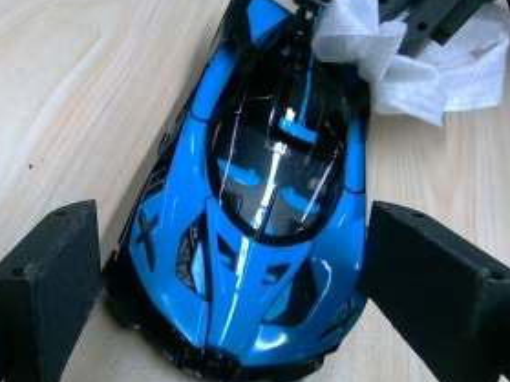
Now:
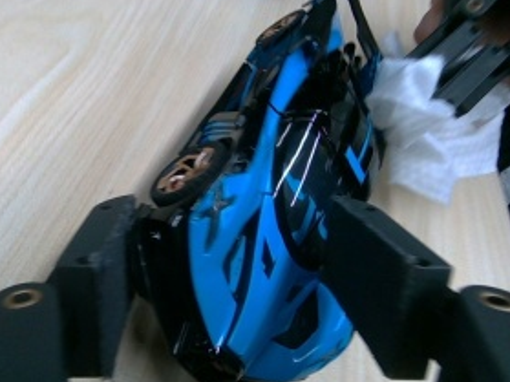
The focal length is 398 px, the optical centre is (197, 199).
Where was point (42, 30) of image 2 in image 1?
[74, 15]
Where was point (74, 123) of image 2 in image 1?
[111, 107]
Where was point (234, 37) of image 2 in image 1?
hidden
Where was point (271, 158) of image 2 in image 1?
moved
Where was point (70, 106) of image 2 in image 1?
[106, 90]
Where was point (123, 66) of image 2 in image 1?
[155, 47]
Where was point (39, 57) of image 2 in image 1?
[72, 43]
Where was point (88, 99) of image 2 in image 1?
[124, 82]
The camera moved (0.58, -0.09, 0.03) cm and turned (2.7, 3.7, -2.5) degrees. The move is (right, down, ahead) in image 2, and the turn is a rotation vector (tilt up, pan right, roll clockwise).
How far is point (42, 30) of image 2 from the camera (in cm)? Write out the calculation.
In image 1: (74, 15)
Lens distortion: small
Without the rotation = (74, 15) rotated by (-2.7, -3.7, 2.5) degrees = (56, 28)
Shift in x = 56 - 42 = 14 px
Pixels from centre = 56 - 197 = -141 px
Depth = (focal length * move right - pixels from centre * move ahead) / shift = (398 * 0.58 - (-141) * 0.03) / 14 = (230.84 - (-4.23)) / 14 = 235.07 / 14 = 16.8 cm
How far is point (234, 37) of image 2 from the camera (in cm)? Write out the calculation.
In image 1: hidden, so can't triangulate
Estimated depth: about 21.3 cm
